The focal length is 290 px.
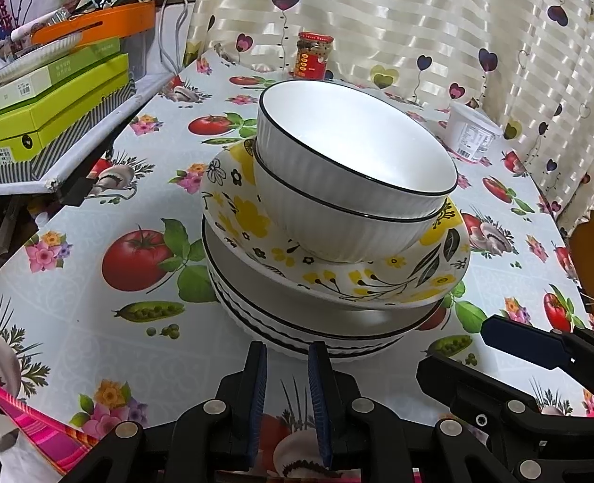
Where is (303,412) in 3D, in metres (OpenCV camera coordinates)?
(0.005, 0.109, 0.162)

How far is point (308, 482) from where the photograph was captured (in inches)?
5.07

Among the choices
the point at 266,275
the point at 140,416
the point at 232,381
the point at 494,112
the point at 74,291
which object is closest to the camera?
the point at 232,381

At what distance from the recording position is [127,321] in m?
0.18

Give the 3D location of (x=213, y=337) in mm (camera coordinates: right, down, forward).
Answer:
(-59, 66, 189)

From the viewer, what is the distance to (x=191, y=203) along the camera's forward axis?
0.28m

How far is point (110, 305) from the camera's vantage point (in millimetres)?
189

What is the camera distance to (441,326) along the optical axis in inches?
8.74

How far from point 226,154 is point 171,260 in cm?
10.1

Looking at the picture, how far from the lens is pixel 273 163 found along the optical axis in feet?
0.43

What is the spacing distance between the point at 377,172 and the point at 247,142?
0.10 m

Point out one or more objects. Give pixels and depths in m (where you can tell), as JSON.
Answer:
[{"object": "tomato-and-mushroom printed tablecloth", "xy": [64, 309], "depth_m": 0.176}, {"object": "red-lidded glass jar", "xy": [313, 57]}, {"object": "white plastic tub", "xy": [473, 132], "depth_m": 0.432}, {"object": "yellow-and-black flowered shallow plate", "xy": [338, 282], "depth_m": 0.177}]

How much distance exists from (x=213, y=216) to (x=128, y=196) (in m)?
0.19

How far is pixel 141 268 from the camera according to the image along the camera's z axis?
8.54 inches

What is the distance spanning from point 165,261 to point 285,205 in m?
0.14

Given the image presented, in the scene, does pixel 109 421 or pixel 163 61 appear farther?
pixel 163 61

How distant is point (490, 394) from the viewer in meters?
0.08

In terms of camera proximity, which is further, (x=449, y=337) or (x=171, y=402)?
(x=449, y=337)
